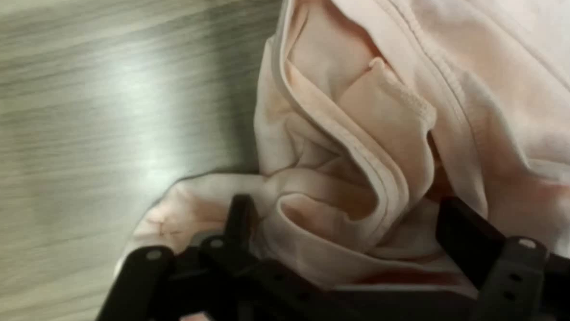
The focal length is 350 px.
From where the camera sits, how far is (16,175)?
0.16m

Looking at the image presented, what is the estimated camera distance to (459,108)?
0.14 m

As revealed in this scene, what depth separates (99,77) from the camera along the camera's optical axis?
160 millimetres

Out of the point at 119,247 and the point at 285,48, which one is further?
the point at 119,247

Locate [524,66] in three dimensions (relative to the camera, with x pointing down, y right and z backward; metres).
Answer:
(-0.038, 0.097, -0.144)

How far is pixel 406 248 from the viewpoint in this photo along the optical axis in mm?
154

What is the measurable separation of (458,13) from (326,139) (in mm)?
72

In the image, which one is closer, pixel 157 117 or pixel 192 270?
pixel 192 270

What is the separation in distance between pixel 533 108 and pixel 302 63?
0.315 feet

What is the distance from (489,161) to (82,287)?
0.19m

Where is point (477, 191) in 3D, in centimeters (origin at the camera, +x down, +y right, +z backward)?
(1.3, 8.0, -14.9)

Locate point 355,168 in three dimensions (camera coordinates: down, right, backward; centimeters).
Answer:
(0.3, 3.0, -15.0)

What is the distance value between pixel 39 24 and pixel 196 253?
126mm

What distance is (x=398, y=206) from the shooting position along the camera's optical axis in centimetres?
14.5

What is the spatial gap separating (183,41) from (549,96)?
159 mm

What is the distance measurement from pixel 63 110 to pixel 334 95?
0.12 metres

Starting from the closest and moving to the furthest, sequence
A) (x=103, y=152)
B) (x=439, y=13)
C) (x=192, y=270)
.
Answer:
(x=192, y=270)
(x=439, y=13)
(x=103, y=152)

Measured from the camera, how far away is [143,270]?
0.327 feet

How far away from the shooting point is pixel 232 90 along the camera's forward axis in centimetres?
16.8

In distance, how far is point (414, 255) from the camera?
15.3 centimetres

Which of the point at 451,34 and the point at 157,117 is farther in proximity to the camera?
the point at 157,117

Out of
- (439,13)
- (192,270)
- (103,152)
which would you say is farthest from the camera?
(103,152)

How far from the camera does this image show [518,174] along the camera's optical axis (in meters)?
0.14
